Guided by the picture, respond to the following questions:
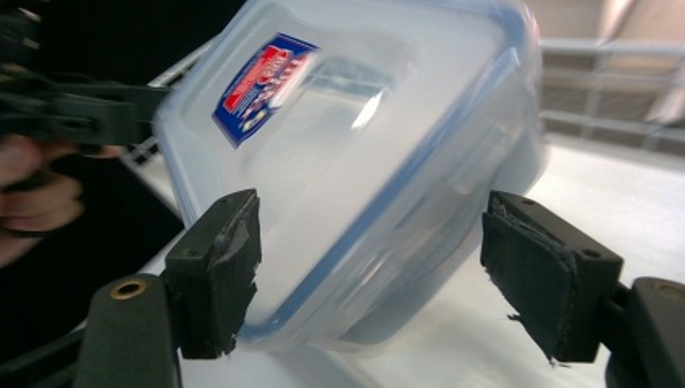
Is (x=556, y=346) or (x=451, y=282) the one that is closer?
(x=556, y=346)

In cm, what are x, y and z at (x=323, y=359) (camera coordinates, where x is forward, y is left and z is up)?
(35.4, 1.8, -16.8)

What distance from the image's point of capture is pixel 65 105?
205mm

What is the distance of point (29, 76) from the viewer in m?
0.23

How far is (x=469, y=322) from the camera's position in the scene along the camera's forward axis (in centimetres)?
31.6

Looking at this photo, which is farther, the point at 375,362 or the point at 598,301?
the point at 375,362

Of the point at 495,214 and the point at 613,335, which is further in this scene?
the point at 495,214

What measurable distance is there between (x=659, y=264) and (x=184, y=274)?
0.40 m

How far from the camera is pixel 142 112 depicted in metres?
0.25

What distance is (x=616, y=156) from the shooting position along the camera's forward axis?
0.40m

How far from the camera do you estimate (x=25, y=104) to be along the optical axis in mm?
191

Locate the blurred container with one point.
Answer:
[356,162]

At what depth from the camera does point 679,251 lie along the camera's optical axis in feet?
1.04

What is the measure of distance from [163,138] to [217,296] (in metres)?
0.19

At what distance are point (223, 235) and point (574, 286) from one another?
0.245 ft

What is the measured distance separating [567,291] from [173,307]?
80mm

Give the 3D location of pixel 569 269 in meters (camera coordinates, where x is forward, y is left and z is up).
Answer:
(0.073, -0.048, -0.016)

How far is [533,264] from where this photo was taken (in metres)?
0.09
